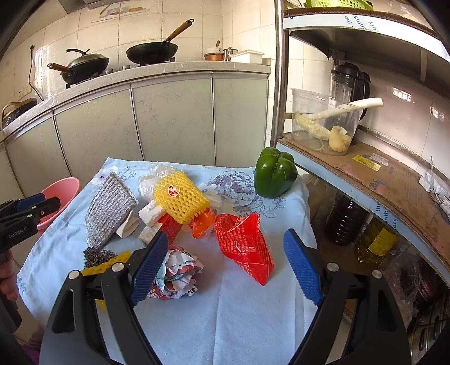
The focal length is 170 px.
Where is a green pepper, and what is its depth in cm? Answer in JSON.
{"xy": [275, 171], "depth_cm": 27.8}
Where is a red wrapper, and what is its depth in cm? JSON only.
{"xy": [239, 236], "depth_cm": 18.1}
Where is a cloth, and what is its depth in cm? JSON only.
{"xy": [235, 321], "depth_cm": 14.6}
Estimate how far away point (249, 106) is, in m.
0.931
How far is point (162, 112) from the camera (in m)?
0.709
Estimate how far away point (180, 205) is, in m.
0.214
